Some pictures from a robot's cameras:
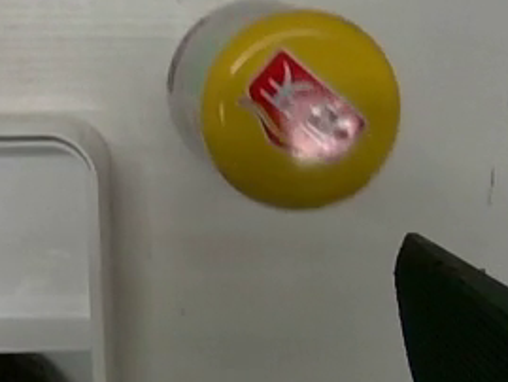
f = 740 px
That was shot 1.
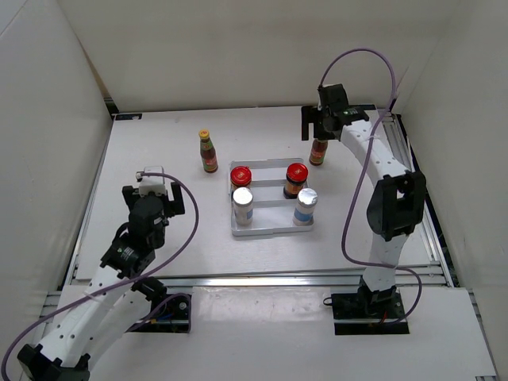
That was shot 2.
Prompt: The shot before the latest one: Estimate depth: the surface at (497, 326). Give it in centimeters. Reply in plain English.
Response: 10 centimeters.

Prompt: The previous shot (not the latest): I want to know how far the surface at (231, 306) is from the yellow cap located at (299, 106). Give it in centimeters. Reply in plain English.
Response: That's roughly 21 centimeters.

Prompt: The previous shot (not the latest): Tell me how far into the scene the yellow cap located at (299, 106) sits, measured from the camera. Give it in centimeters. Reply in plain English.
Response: It's 12 centimeters away.

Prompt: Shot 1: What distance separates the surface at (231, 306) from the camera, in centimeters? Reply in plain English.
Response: The surface at (231, 306) sits about 32 centimeters away.

